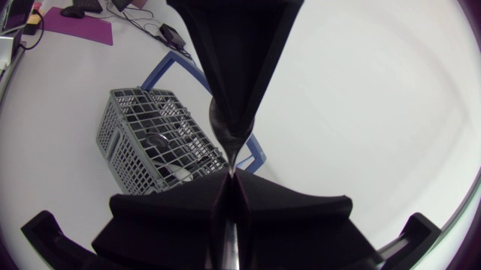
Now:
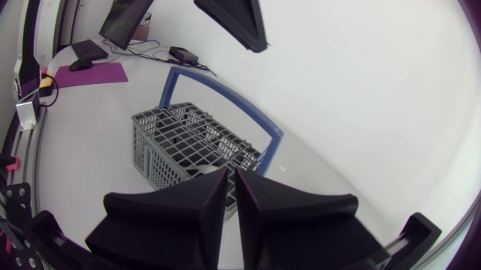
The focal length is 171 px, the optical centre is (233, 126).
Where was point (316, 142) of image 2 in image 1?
[275, 162]
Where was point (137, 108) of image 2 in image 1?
[113, 78]
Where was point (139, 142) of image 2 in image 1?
[110, 120]
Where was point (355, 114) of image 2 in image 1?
[319, 147]
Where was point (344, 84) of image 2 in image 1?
[318, 117]
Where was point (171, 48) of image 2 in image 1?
[163, 25]
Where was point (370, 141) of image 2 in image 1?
[326, 175]
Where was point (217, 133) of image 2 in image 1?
[192, 134]
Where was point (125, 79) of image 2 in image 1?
[110, 43]
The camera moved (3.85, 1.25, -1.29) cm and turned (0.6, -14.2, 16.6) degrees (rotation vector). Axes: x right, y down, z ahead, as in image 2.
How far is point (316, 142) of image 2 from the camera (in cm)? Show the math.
Match in image 1: (275, 162)
Lens distortion: too large to triangulate
Depth by eye: about 68.9 cm
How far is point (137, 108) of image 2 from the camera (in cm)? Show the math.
Match in image 1: (113, 78)
Lens distortion: too large to triangulate
Depth by eye: about 46.9 cm
